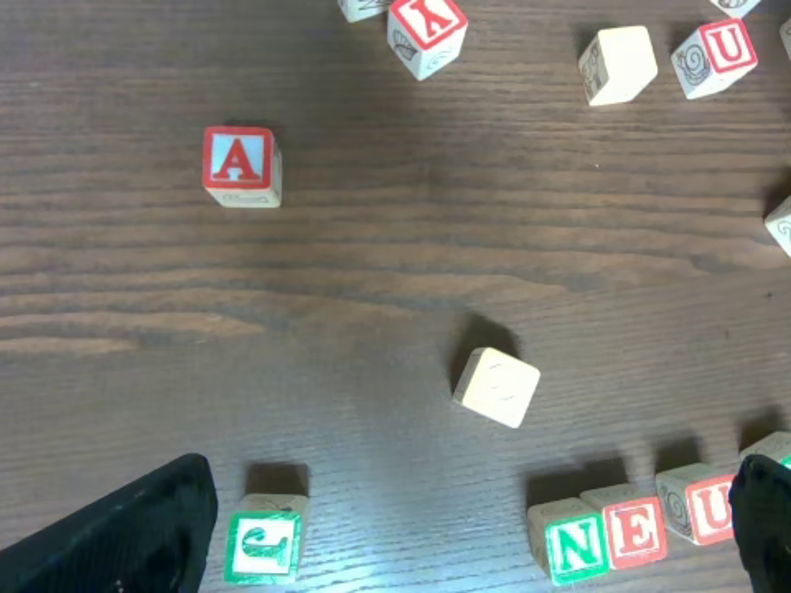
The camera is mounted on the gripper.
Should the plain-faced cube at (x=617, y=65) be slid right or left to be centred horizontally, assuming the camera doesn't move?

left

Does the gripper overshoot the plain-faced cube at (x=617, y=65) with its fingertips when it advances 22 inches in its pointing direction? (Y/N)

Y

